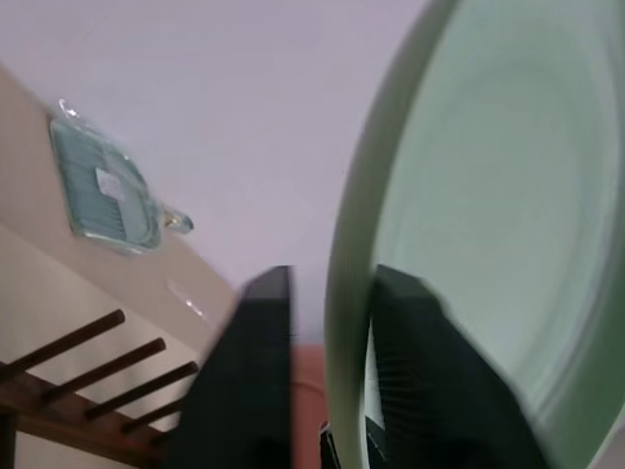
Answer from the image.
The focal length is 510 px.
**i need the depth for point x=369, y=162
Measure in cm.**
9 cm.

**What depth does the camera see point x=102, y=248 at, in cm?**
48 cm.

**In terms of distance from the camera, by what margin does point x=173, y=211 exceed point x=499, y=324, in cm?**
44 cm.

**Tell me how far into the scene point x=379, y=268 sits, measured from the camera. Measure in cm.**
9 cm.

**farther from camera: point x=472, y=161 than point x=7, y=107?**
No.

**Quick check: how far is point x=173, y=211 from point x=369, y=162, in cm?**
56 cm.

